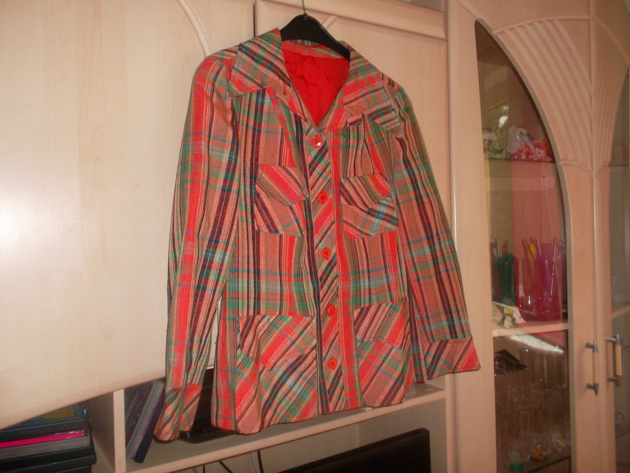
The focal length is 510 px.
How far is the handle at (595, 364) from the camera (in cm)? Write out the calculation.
Opposite edges: (593, 340), (595, 394)
Physical span ≈ 12.6 cm
Apparent span = √((595 − 593)² + (394 − 340)²) = 54 px
Depth = focal length × physical span ÷ apparent span = 510 × 12.6 ÷ 54 = 119.0 cm
